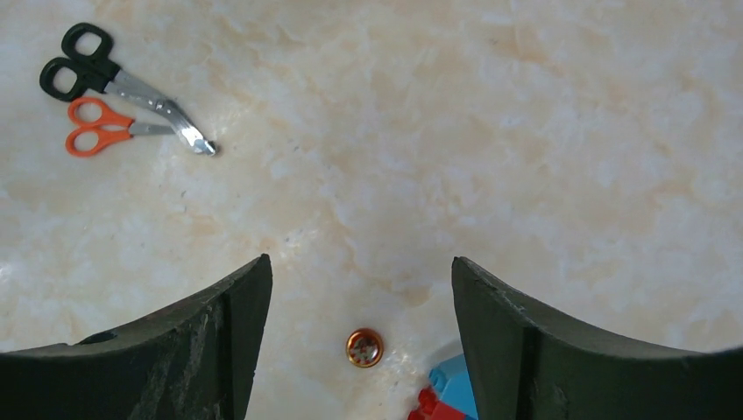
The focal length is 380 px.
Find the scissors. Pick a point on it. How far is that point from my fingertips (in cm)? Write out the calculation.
Where the fingertips would meet: at (361, 265), depth: about 14.9 cm
Scissors: at (135, 129), depth: about 27.8 cm
Ahead = object depth - fingertip depth = 27.8 - 14.9 = 12.9 cm
Right of the fingertips: about -17.1 cm
Down from the fingertips: about -8.2 cm
Distance = sqrt(ahead^2 + right^2 + down^2) = sqrt(12.9^2 + (-17.1)^2 + (-8.2)^2) = 22.9 cm
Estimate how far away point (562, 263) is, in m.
0.274
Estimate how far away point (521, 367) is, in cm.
8.3
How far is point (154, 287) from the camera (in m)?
0.267
